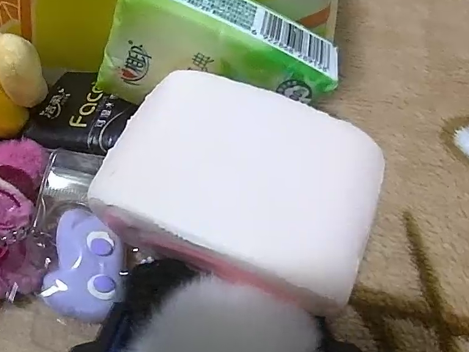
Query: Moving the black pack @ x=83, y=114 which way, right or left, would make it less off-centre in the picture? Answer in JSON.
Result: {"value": "right"}
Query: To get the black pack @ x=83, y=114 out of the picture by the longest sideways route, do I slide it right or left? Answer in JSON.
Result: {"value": "right"}
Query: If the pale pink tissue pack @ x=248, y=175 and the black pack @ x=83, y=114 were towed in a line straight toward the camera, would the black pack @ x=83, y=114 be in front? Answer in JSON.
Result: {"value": "no"}
